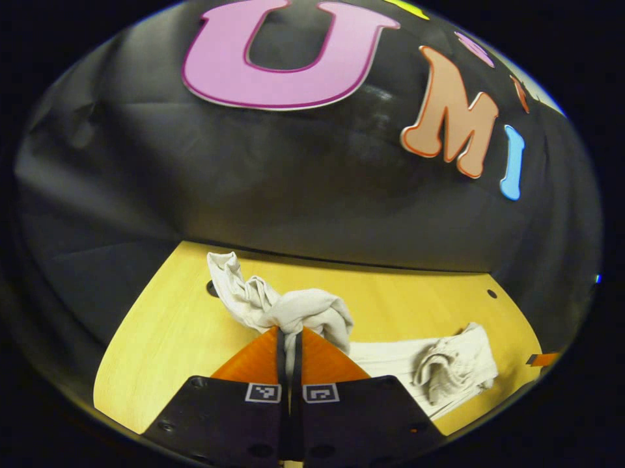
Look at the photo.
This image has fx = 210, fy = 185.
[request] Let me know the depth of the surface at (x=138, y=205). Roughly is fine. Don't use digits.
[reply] Twenty-nine centimetres
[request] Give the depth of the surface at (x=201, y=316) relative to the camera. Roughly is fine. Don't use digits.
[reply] Twenty-eight centimetres
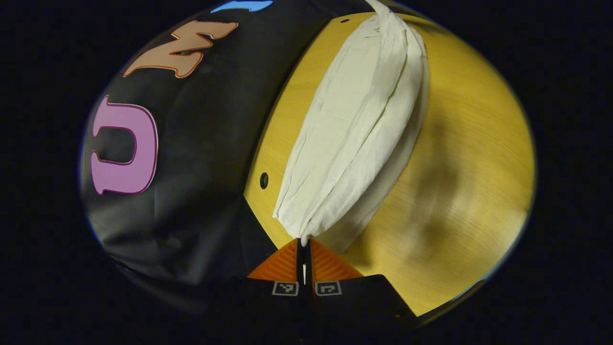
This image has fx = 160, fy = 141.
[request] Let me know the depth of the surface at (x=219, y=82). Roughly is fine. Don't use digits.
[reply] Thirty centimetres
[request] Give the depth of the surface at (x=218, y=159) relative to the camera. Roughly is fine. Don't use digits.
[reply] Forty-one centimetres
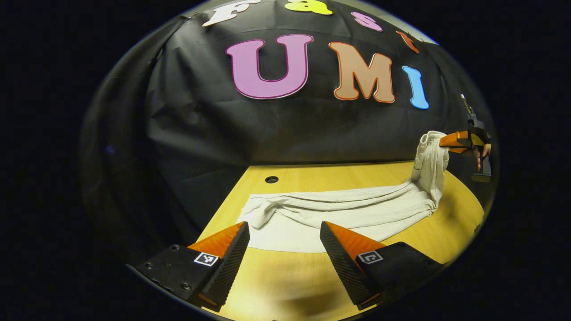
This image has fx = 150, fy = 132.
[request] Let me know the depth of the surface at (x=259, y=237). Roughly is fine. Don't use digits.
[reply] Thirty centimetres
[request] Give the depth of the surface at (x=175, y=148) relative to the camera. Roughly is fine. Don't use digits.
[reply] Forty-nine centimetres
